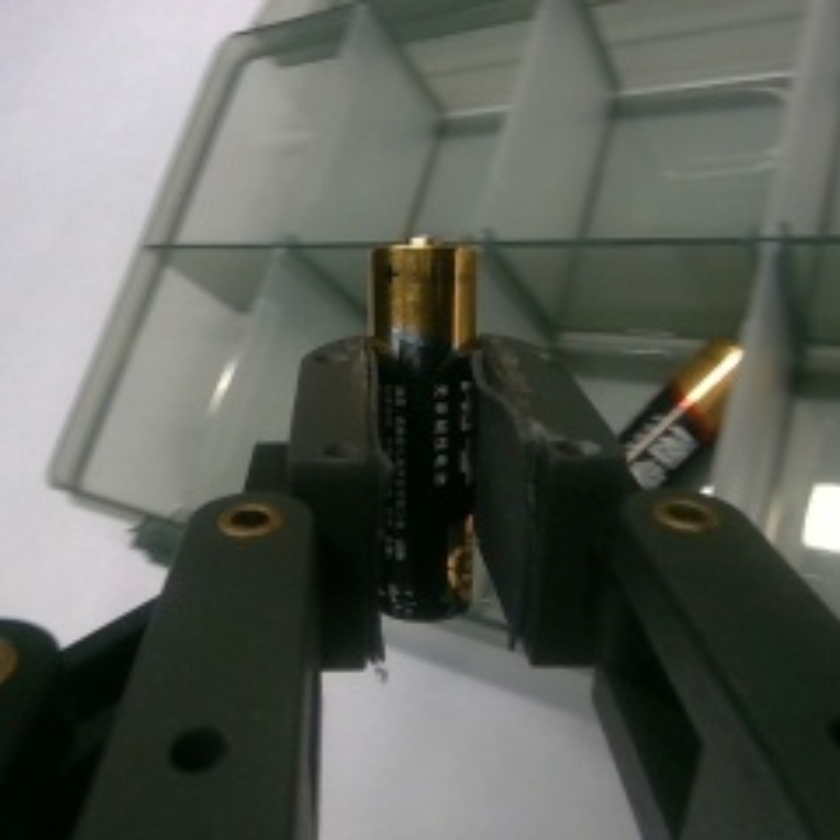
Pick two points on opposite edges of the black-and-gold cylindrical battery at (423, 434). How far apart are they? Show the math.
True size ≈ 5.0 cm
Edges: (423, 239), (423, 617)
Size in pixels = 617 - 239 = 378 px
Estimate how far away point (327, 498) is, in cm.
7.4
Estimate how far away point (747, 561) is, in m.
0.07
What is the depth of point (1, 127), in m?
0.38
